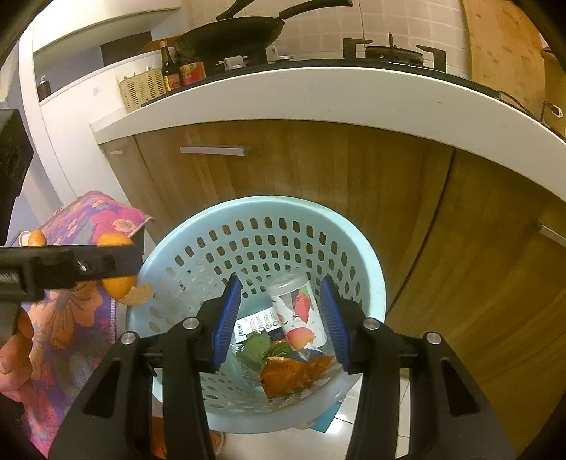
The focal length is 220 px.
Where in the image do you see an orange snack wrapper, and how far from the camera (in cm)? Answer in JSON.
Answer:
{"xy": [294, 371], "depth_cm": 24.1}

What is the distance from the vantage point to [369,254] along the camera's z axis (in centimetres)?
19.7

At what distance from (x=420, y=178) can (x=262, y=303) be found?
0.35 m

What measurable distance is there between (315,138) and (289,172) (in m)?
0.06

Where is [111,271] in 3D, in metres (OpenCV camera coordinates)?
(-0.099, 0.024, 0.096)

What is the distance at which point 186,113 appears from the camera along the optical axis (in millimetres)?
252

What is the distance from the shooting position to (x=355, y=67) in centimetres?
12.7

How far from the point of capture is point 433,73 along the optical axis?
0.476 feet

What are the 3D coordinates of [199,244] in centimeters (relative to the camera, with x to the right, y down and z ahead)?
(-11.7, 2.0, 29.4)

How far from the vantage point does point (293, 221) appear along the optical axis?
0.29 meters

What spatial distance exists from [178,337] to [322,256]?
0.24 m

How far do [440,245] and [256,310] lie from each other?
1.128 feet

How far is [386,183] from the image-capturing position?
200 millimetres

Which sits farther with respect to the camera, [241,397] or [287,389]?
[287,389]

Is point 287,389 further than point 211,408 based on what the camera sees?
Yes

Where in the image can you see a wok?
[233, 35]

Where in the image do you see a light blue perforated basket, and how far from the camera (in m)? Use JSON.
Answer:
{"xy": [368, 262], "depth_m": 0.192}

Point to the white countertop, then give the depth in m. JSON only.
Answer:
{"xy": [318, 95], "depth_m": 0.159}

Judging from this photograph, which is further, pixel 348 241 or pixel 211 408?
pixel 348 241

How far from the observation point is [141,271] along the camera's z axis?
223 mm

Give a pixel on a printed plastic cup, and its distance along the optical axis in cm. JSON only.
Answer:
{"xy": [300, 311], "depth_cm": 29.2}

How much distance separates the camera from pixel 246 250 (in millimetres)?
336
